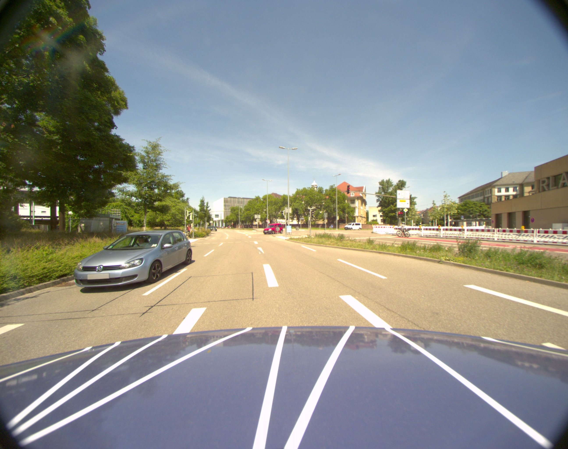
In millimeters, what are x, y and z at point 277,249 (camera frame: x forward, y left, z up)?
(13188, 473, -1513)

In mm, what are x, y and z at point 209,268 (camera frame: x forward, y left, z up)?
(7999, 3034, -1689)

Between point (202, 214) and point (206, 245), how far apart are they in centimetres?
1370

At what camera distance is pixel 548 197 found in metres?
19.9

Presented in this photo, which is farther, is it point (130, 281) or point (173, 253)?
point (173, 253)

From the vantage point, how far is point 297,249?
12.8 m

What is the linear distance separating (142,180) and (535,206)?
1451 inches

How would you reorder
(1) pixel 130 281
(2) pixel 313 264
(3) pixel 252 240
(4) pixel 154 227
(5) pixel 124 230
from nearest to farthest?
(1) pixel 130 281
(2) pixel 313 264
(3) pixel 252 240
(5) pixel 124 230
(4) pixel 154 227

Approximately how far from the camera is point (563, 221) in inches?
721

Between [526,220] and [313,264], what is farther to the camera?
[526,220]

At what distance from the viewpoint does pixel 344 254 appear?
1042cm

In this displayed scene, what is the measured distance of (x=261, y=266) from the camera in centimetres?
811

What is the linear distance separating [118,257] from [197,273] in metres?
2.37

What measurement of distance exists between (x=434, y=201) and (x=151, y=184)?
39.7 m

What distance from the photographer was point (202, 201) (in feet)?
100

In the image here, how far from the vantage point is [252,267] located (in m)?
8.00

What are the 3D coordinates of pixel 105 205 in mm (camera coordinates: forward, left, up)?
(17675, 15899, 1834)

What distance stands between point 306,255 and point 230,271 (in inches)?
168

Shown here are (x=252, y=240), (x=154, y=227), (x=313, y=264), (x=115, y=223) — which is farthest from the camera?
(x=154, y=227)

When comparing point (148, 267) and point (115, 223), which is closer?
point (148, 267)

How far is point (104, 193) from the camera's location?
665 inches

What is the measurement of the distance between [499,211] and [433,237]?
1610 cm

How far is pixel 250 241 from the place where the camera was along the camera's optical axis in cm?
2081
